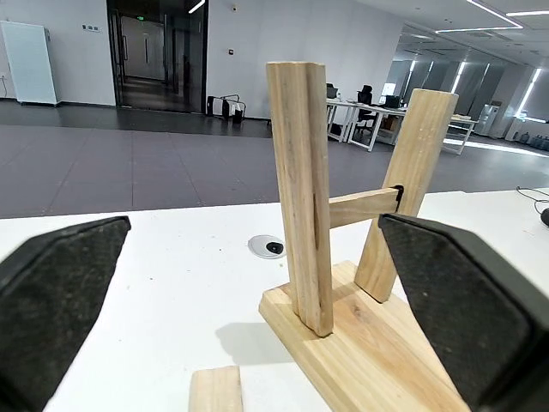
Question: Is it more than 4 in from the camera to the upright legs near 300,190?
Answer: Yes

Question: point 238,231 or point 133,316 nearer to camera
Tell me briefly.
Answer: Going with point 133,316.

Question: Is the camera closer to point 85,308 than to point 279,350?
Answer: Yes

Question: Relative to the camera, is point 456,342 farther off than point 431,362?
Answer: No

